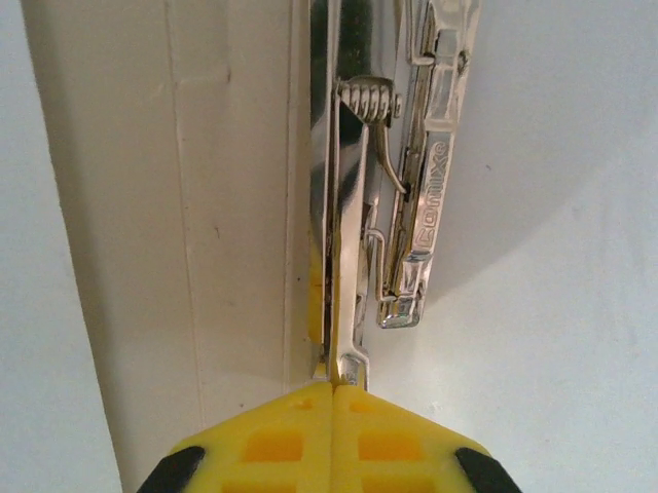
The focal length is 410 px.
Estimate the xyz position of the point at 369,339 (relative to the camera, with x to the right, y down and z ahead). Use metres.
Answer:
(0.010, 0.022, 0.101)

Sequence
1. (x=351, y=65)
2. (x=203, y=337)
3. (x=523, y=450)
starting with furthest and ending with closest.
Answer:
1. (x=523, y=450)
2. (x=203, y=337)
3. (x=351, y=65)

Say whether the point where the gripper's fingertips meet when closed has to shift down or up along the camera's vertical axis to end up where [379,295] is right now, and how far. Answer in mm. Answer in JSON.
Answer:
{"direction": "up", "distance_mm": 25}

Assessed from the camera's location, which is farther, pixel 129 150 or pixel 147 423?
pixel 147 423

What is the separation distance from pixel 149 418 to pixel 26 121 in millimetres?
71

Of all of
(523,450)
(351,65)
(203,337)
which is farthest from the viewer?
(523,450)

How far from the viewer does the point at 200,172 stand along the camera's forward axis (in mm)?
77

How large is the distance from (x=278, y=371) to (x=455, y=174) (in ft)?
0.20

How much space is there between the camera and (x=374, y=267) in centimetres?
9.1

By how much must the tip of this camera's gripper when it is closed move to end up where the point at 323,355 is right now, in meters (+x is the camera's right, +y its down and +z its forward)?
(-0.002, -0.011, 0.002)

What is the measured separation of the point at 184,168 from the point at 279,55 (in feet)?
0.09

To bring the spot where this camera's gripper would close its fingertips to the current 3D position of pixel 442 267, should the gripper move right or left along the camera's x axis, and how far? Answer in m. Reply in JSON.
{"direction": "right", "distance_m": 0.026}

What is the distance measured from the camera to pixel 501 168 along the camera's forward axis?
0.09m

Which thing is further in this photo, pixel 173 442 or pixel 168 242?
pixel 173 442

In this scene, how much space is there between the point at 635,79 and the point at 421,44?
5.0cm

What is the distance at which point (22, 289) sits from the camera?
8.0 centimetres

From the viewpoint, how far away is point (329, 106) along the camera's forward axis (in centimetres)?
7.2

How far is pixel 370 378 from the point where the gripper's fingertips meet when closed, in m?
0.02

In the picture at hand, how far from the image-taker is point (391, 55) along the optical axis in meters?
0.07

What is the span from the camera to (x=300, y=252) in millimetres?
88

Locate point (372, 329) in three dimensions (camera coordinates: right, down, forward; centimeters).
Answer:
(1.1, 2.0, 10.0)

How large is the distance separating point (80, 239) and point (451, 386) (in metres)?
0.10

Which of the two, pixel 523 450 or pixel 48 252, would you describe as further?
pixel 523 450

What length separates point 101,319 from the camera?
85 millimetres

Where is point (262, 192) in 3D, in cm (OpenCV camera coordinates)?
(-1.3, -1.1, 8.1)

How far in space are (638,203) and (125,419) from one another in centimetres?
13.7

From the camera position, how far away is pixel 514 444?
0.427 feet
